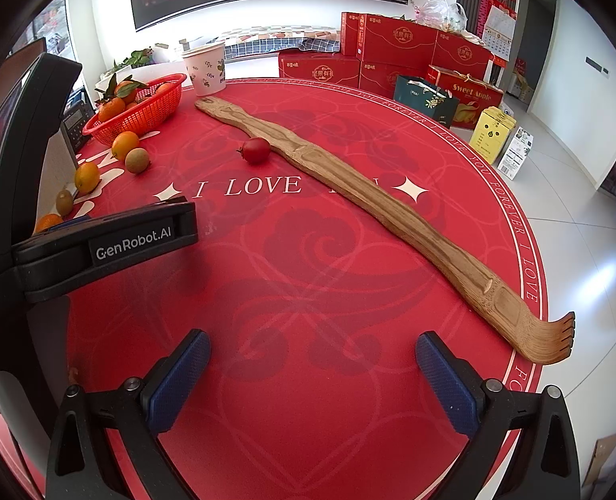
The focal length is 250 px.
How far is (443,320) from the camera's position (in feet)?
0.370

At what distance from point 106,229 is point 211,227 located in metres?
0.086

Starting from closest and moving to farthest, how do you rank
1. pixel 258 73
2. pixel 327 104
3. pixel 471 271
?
pixel 471 271, pixel 327 104, pixel 258 73

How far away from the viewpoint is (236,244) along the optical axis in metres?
0.142

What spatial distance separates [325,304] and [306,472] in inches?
3.27

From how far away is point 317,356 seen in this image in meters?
0.106

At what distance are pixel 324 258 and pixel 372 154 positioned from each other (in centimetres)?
11.4

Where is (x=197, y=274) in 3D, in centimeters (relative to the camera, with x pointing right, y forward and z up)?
(-6.3, 13.1, -1.3)

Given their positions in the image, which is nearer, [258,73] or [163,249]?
[163,249]

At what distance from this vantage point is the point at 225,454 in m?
0.078

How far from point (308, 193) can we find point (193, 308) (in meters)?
0.104

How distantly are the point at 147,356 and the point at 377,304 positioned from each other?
4.97 inches

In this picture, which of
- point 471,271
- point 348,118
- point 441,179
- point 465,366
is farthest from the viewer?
point 348,118

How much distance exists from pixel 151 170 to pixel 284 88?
0.713ft

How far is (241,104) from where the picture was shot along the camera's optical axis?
26.7 cm

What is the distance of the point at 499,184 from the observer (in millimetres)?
183

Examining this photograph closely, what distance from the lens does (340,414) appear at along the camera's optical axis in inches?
3.54

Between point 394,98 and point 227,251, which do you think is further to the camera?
point 394,98

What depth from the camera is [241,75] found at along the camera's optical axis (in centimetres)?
118.3

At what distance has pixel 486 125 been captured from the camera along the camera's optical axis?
82.0 centimetres

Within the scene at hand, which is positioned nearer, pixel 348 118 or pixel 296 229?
pixel 296 229

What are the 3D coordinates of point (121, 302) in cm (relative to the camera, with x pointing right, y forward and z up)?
(-11.7, 12.0, -3.1)

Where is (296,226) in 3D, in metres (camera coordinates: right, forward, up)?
(-0.007, 0.149, 0.014)
